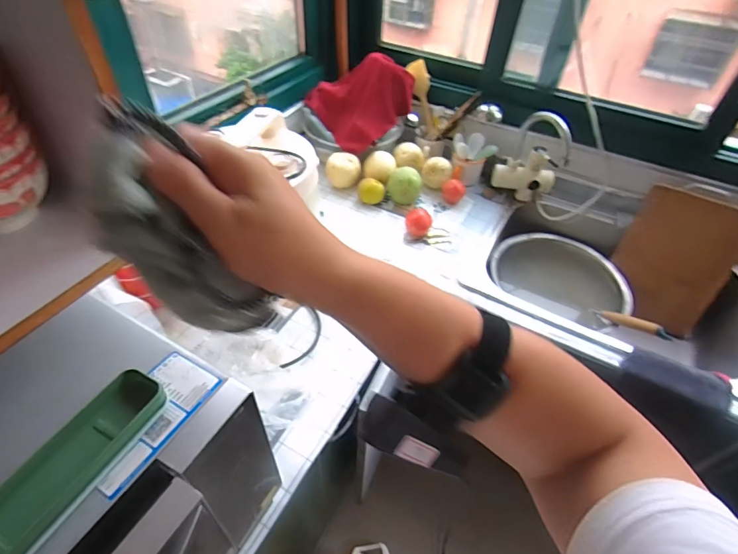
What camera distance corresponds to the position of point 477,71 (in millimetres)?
1148

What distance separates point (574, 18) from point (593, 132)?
259 millimetres

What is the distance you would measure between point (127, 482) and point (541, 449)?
0.321m

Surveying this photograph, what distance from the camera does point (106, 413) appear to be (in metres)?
0.371

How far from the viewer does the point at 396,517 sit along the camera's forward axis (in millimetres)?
1144

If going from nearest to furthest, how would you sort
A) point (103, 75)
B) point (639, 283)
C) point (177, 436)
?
point (103, 75)
point (177, 436)
point (639, 283)

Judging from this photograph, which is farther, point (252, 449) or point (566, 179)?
point (566, 179)

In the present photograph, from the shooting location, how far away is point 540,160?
1.051m

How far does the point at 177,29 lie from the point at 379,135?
0.547 meters

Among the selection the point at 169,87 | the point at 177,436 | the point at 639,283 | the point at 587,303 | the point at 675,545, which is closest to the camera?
the point at 675,545

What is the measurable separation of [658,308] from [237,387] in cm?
116.2

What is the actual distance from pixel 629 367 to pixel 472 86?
2.694 feet

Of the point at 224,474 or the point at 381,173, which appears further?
the point at 381,173

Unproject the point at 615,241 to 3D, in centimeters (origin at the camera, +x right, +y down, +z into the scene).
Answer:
(64.1, -9.2, 108.0)

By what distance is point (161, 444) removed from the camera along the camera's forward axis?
360mm

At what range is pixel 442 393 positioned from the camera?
9.59 inches

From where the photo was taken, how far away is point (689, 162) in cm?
102.2

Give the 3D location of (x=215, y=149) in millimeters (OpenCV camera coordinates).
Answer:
(-79, -66, 214)

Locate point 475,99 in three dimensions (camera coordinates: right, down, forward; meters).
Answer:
(0.282, -0.471, 1.101)

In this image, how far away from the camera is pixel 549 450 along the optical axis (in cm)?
25.6

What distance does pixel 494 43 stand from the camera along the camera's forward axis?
41.44 inches

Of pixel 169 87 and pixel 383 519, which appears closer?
pixel 169 87

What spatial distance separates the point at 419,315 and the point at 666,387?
0.773 metres
